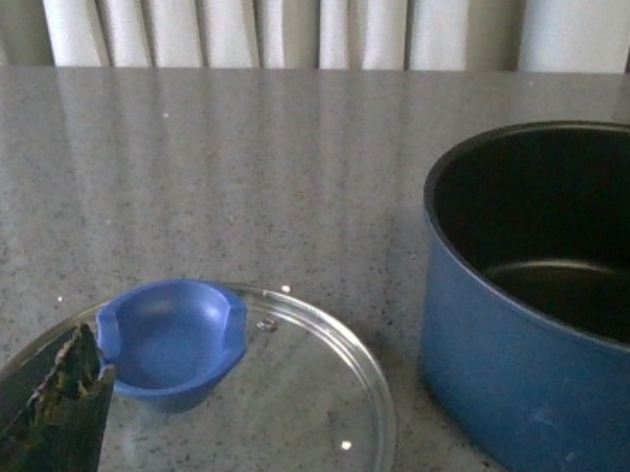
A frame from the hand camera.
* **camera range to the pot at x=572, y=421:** 9.0 inches.
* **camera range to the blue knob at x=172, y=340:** 10.5 inches.
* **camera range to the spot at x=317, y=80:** 25.0 inches.
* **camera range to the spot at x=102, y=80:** 25.1 inches.
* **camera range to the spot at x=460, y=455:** 10.9 inches.
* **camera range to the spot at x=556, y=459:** 9.6 inches.
